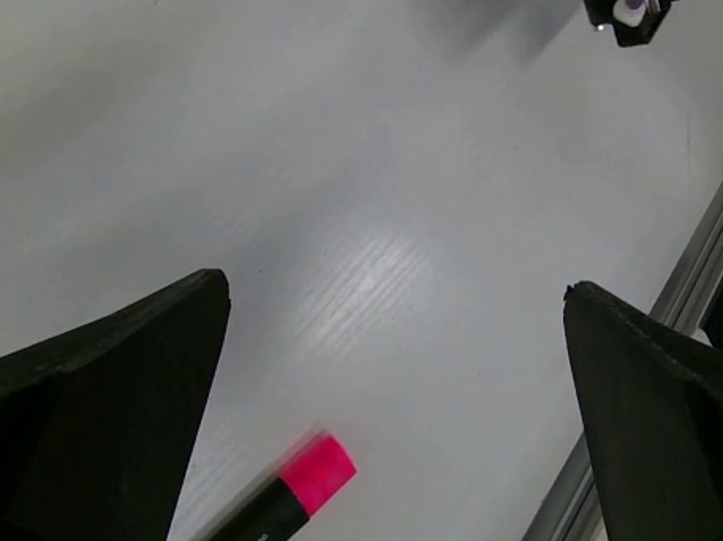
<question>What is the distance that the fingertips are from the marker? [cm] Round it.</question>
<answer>19</answer>
